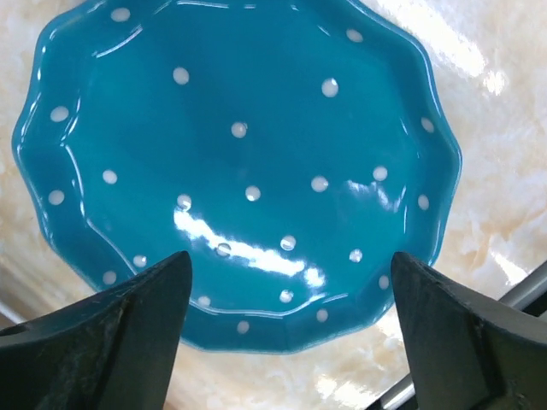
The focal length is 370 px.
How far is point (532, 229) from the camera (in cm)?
20.2
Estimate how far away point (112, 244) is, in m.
0.197
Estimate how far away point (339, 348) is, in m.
0.248
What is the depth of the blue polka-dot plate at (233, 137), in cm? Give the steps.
Physical size ≈ 19.6 cm
Edge pixels: (23, 176), (458, 176)
Size in the image = 458 - 23 = 435 px
Depth = focal length · physical size / size in the image = 370 · 19.6 / 435 = 16.7 cm
